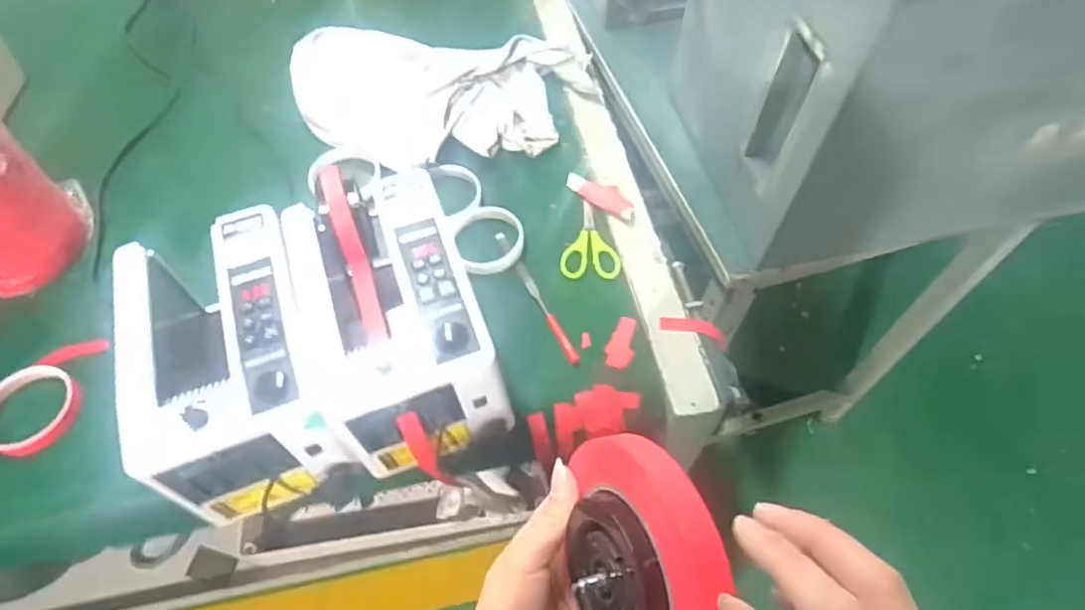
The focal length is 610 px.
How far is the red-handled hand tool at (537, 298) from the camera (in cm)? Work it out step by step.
Edges: (497, 233), (577, 364)
True span across the view ≈ 16.3 cm
Apparent span = sqrt((577 - 497)^2 + (364 - 233)^2) = 153 px
Depth = focal length * true span / apparent span = 610 * 16.3 / 153 = 65.0 cm
